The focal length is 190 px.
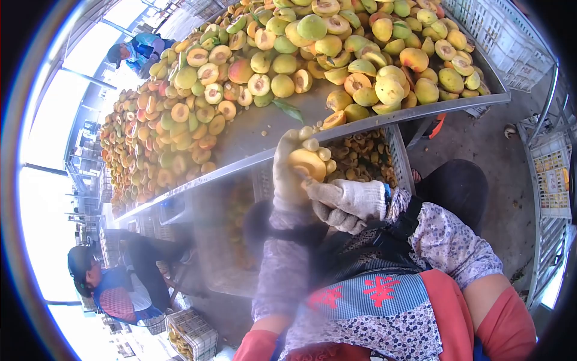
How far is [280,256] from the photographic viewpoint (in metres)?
0.296

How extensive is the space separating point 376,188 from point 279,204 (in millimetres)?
157

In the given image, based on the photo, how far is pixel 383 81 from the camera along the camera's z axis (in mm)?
266

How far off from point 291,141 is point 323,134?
0.253ft

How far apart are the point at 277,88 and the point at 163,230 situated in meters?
1.092

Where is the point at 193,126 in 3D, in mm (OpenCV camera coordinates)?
(-322, -168, 450)

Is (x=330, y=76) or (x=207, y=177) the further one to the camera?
(x=207, y=177)

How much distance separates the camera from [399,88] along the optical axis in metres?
0.254

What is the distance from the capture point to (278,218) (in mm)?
304

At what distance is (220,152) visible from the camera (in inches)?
18.98

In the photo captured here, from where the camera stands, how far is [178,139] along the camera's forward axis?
1.441ft

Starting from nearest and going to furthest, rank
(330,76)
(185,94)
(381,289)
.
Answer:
(381,289), (330,76), (185,94)

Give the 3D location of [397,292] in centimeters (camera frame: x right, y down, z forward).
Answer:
(11.7, 13.5, 18.1)

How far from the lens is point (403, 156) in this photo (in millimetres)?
434

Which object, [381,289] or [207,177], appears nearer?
[381,289]

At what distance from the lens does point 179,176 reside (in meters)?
0.481

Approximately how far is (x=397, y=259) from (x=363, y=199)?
0.154m

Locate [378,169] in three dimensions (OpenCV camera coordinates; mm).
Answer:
(266, -53, 626)

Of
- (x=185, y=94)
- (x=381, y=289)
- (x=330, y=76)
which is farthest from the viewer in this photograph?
(x=185, y=94)

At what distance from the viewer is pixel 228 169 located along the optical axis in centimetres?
40.4

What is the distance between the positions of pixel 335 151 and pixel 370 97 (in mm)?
331

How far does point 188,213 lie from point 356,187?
879mm
